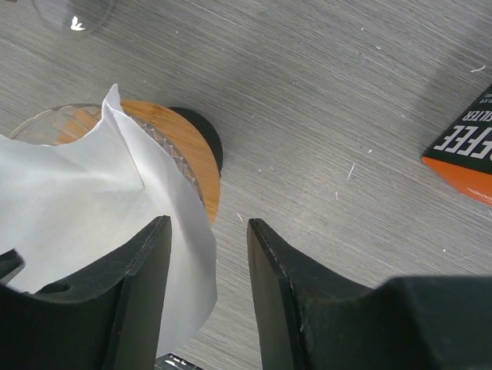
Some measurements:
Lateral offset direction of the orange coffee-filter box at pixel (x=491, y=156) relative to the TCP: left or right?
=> Looks like right.
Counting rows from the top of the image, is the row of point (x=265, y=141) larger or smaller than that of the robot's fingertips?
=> The row number is smaller for point (x=265, y=141).
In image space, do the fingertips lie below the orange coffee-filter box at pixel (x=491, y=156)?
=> Yes.
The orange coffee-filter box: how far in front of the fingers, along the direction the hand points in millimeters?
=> I'd say 84 millimetres.
